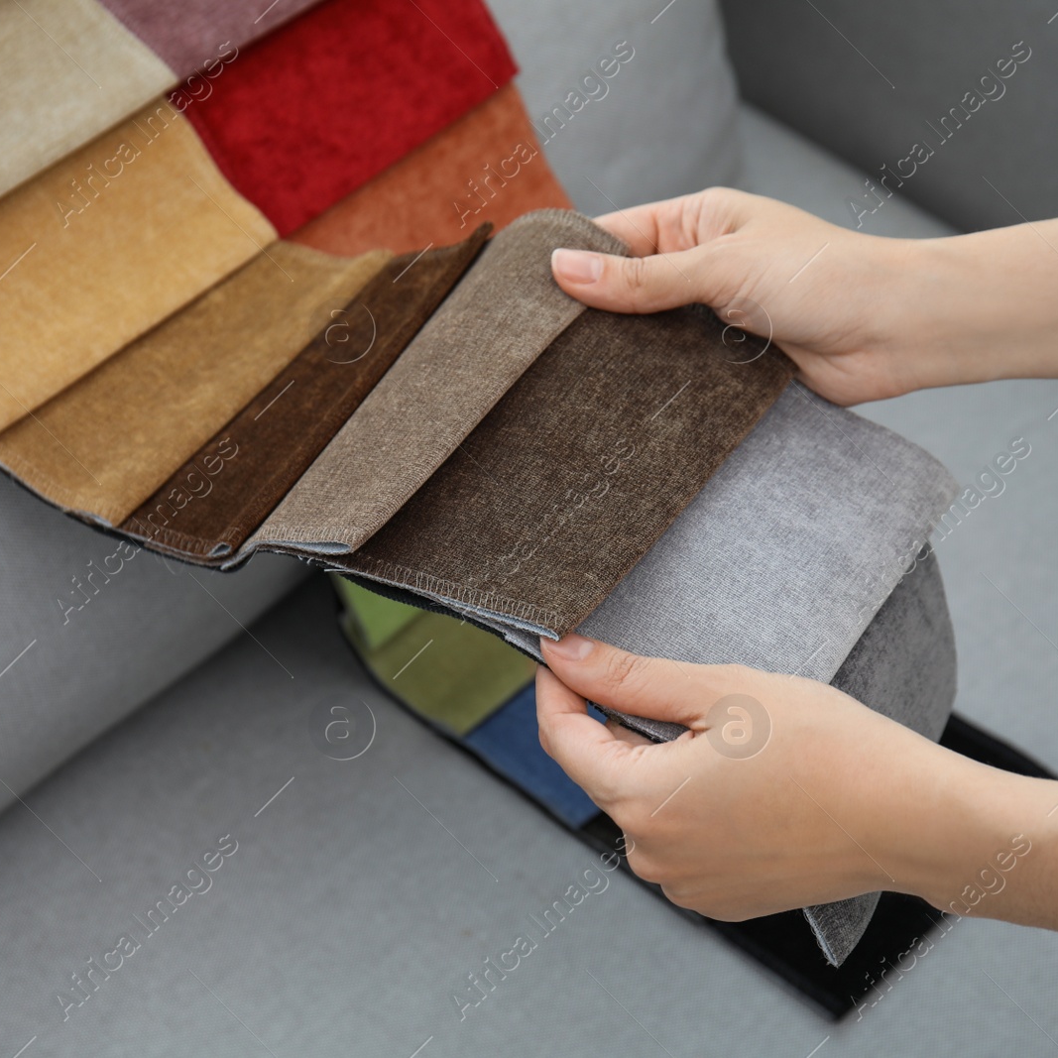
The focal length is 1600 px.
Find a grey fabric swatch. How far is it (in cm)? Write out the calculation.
Pixel: (437, 388)
Endpoints: (298, 549), (584, 216)
Size in pixels = √((584 - 298)² + (549 - 216)²) = 439 px
Real size ≈ 17.2 cm
Distance from the camera = focal length × real size / size in pixels = 1600 × 17.2 / 439 = 62.7 cm
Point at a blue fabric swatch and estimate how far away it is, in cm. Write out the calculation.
Pixel: (529, 759)
Endpoints: (492, 714), (584, 824)
Size in pixels = √((584 - 492)² + (824 - 714)²) = 143 px
Real size ≈ 7.2 cm
Distance from the camera = focal length × real size / size in pixels = 1600 × 7.2 / 143 = 80.6 cm
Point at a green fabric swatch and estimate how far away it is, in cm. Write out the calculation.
Pixel: (433, 658)
Endpoints: (331, 582), (509, 698)
Size in pixels = √((509 - 331)² + (698 - 582)²) = 212 px
Real size ≈ 11.2 cm
Distance from the camera = focal length × real size / size in pixels = 1600 × 11.2 / 212 = 84.5 cm
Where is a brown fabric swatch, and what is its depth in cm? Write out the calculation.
Pixel: (577, 468)
Endpoints: (418, 592), (752, 341)
Size in pixels = √((752 - 418)² + (592 - 341)²) = 418 px
Real size ≈ 16.1 cm
Distance from the camera = focal length × real size / size in pixels = 1600 × 16.1 / 418 = 61.6 cm
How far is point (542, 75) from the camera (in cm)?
83.5
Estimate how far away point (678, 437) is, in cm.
62.5
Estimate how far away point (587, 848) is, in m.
0.766
